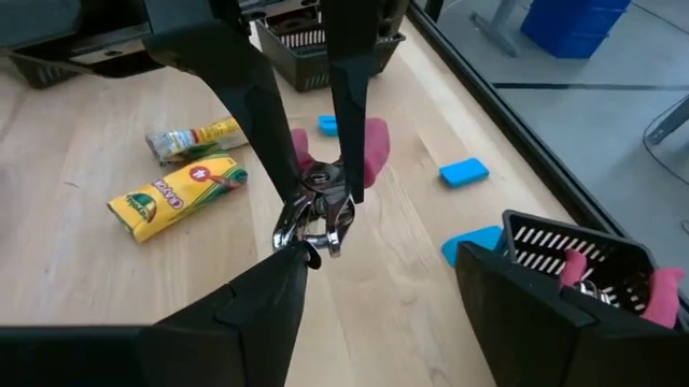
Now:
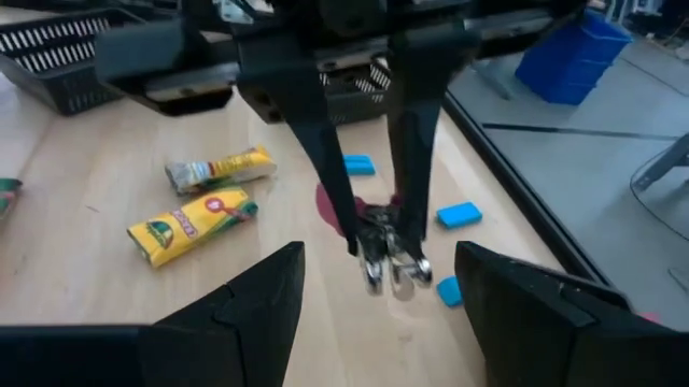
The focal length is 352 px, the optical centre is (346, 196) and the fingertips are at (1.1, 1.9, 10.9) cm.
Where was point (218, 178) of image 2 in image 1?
[202, 146]
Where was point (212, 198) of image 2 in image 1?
[197, 166]
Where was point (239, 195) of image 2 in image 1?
[227, 162]
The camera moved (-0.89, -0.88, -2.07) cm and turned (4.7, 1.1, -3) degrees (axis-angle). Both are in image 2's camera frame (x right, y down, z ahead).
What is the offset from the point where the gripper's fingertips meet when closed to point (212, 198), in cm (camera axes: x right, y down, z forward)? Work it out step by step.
In image 1: (197, 166)
Lens distortion: small
Corrected for the turn = (197, 166) rotated by (-4.7, -1.1, 3) degrees = (191, 187)
Shift in x = 191 - 212 = -21 px
Pixels from centre = 191 - 346 = -155 px
Depth = (focal length * move right - pixels from centre * move ahead) / shift = (352 * (-0.89) - (-155) * (-2.07)) / (-21) = (-313.28 - 320.85) / (-21) = -634.13 / (-21) = 30.2 cm
Right of the camera = (x - centre x) * depth / focal length = (212 - 346) * 30.2 / 352 = -11.5 cm
Down from the camera = (y - centre y) * depth / focal length = (198 - 196) * 30.2 / 352 = 0.2 cm
From the fingertips = (right, down, depth) - fingertips = (-11.5, 0.2, 30.2) - (1.1, 1.9, 10.9) = (-12.6, -1.7, 19.3) cm
If I closed now, would that point be between the fingertips? no
